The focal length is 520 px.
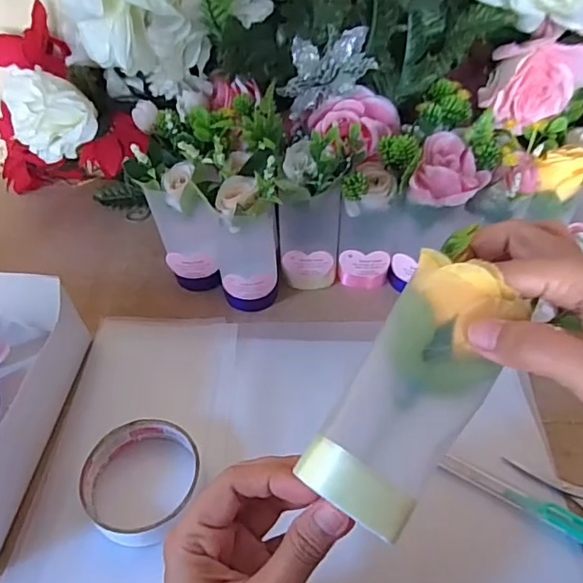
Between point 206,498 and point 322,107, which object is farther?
point 322,107

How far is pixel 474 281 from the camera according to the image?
239mm

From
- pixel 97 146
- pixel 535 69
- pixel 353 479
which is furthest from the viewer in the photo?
pixel 97 146

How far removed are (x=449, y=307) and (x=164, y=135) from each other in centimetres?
33.3

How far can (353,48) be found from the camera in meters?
0.46

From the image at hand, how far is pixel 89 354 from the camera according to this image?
1.466 ft

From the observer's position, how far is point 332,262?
1.593ft

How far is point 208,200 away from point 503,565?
32.5 cm

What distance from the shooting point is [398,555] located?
339 mm

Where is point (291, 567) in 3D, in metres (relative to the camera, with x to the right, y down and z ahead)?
(0.000, 0.120, 0.227)

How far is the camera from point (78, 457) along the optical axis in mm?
381

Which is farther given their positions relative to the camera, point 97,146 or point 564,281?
point 97,146

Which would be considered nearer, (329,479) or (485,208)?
(329,479)

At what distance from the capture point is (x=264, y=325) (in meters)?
0.48

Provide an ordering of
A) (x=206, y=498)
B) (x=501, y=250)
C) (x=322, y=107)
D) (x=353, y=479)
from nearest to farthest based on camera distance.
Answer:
(x=353, y=479) → (x=206, y=498) → (x=501, y=250) → (x=322, y=107)

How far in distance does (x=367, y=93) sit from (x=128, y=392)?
326 mm

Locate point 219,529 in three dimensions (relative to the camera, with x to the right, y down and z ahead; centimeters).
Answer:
(-3.3, 10.9, 24.0)

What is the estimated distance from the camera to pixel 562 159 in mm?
427

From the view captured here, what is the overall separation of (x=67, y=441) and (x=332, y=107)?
1.134ft

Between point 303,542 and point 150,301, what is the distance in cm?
32.1

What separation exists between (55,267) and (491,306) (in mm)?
448

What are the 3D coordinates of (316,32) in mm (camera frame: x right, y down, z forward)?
(22, -223, 451)

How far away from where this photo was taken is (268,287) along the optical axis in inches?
18.85
